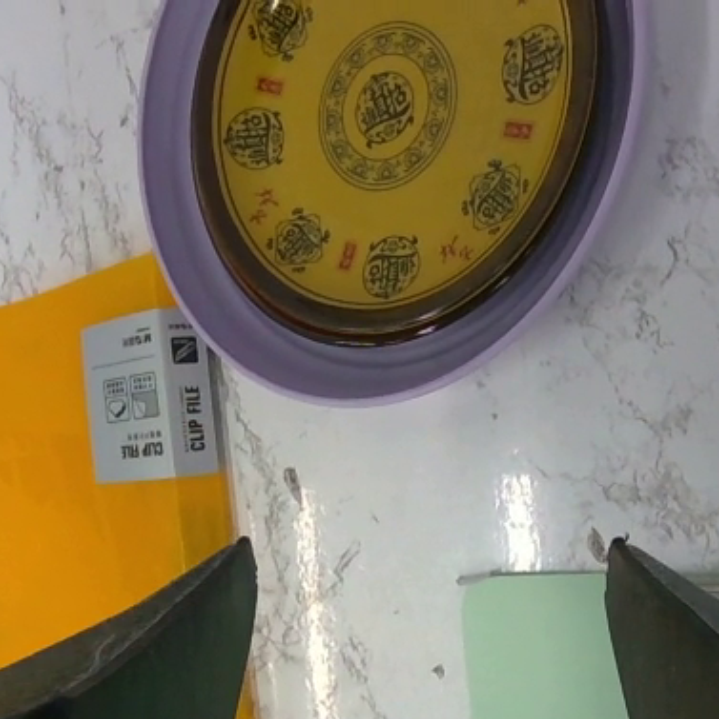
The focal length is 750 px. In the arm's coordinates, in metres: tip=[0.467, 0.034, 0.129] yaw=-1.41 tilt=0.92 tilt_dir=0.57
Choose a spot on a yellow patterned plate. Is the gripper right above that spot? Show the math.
Yellow patterned plate: pixel (386, 143)
Spot straight below the gripper: (589, 505)
Gap right in the image ≈ -0.065 m
Gap up in the image ≈ 0.123 m
Image right, in the arm's axes = (cos(yaw), sin(yaw)) = (cos(-1.41), sin(-1.41)) = (0.160, -0.987)
Image up, in the arm's axes = (-sin(yaw), cos(yaw)) = (0.987, 0.160)
Move = gap right × image right + gap up × image up = -0.065 × (0.160, -0.987) + 0.123 × (0.987, 0.160) = (0.111, 0.084) m
New position = tip + move = (0.467, 0.034) + (0.111, 0.084) = (0.578, 0.118) m
Distance to move = √(0.111² + 0.084²) = 0.139 m
Lined up (within 0.02 m)? 0.139 ≥ 0.02, so no
